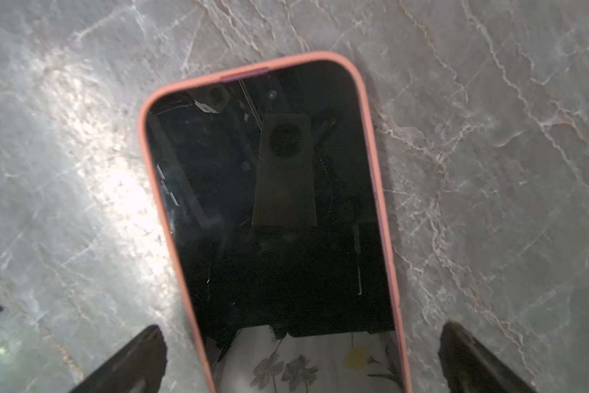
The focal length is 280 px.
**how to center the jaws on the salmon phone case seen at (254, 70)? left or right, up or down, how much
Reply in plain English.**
Just 0.6 inches left and 3.0 inches up.

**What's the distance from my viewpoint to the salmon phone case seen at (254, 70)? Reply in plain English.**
Around 3.7 inches.

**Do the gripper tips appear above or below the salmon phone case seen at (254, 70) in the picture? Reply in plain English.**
In the picture, the gripper tips are below the salmon phone case seen at (254, 70).

